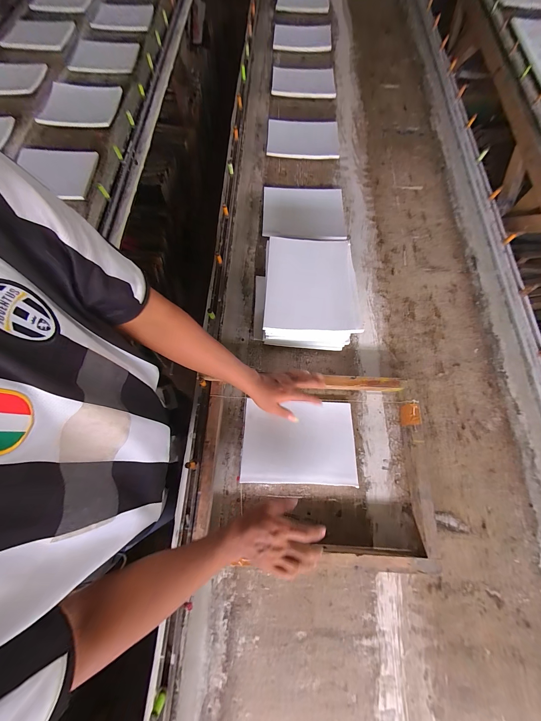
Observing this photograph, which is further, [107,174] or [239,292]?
[107,174]

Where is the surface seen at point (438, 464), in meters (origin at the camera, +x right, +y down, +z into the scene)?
(0.401, 0.248, 0.607)

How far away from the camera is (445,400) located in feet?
2.16

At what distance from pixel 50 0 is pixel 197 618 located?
2204mm

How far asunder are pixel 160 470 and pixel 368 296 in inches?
27.55

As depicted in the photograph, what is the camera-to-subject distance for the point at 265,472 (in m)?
0.59

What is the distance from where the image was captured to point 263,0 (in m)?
1.35

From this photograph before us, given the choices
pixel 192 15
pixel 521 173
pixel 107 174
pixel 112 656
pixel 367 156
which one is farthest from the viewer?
pixel 192 15

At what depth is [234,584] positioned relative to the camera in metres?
0.52

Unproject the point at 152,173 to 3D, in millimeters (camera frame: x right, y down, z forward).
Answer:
(-635, -1012, 1373)

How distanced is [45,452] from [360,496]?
1.931 feet

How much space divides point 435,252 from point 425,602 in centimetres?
90.9

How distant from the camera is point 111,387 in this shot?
334 millimetres

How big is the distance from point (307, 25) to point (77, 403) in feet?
5.89

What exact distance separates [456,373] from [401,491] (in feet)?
1.13

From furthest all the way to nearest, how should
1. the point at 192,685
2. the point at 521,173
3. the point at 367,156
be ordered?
1. the point at 521,173
2. the point at 367,156
3. the point at 192,685

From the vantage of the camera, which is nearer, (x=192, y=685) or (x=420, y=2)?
(x=192, y=685)

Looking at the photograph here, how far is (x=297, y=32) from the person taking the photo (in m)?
1.13

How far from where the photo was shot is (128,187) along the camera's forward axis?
838 millimetres

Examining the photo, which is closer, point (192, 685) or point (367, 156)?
point (192, 685)

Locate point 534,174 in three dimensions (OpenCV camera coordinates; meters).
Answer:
(1.079, -0.759, 1.038)

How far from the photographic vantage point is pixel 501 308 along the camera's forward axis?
747 millimetres

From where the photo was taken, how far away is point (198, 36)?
1612 mm
